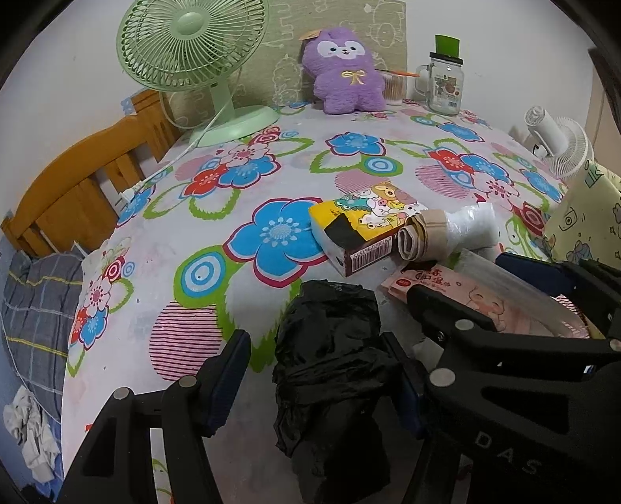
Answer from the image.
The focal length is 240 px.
1. What's the range from the camera to the cotton-swab tub located at (394,89)?
It's roughly 412 millimetres from the lens.
2. Does the crumpled black plastic bag roll located at (329,351) lie beyond 50 millimetres of the camera?
Yes
3. Where along the depth axis is the flowered tablecloth located at (237,296), counting from the camera?
151 millimetres or so.
4. Distance of the spot at (319,420) from the lens?
Around 73 millimetres.
5. Order the spot at (134,338) and the spot at (247,436) by distance to the camera: which is closest?
The closer one is the spot at (247,436).
6. So is the spot at (189,264) further from the camera than 300 millimetres, would you say?
No
7. I'd like to know the distance between the crumpled black plastic bag roll located at (329,351) and the spot at (134,338).
Straight line: 144 millimetres.
8. What's the length of the vector from the flowered tablecloth located at (237,296) to the spot at (145,199)?
About 229 millimetres apart.
